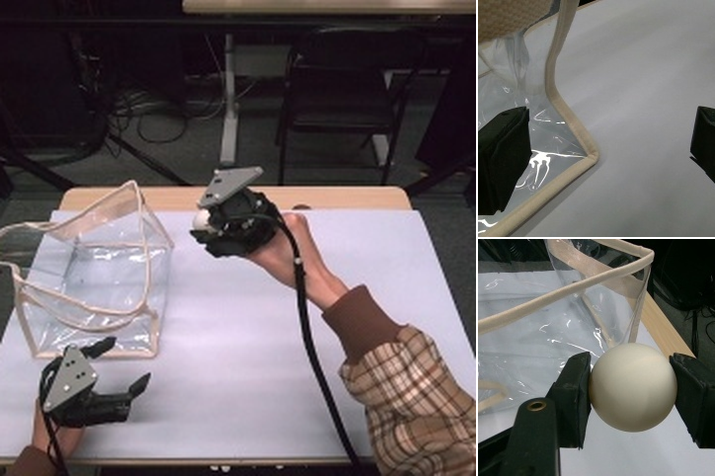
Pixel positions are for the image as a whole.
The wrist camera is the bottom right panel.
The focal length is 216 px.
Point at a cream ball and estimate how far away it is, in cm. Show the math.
Pixel: (632, 386)
Edge pixels: (589, 387), (677, 387)
Apparent span = 677 - 589 = 88 px
Physical span ≈ 3.6 cm
Depth = focal length * physical span / apparent span = 216 * 3.6 / 88 = 8.8 cm
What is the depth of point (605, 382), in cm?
8.5
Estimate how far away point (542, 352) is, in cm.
34.7
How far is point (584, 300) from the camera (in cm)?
44.0
